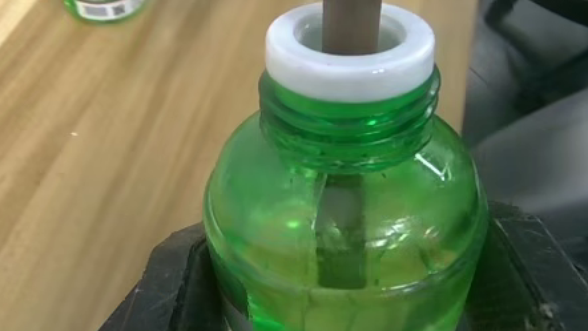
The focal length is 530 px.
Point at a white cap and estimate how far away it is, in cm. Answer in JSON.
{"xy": [382, 75], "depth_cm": 6.3}
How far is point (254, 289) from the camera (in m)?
0.08
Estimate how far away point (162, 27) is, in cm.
28.8
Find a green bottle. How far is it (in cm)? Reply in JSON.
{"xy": [346, 206], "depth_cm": 7.1}
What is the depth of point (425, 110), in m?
0.07
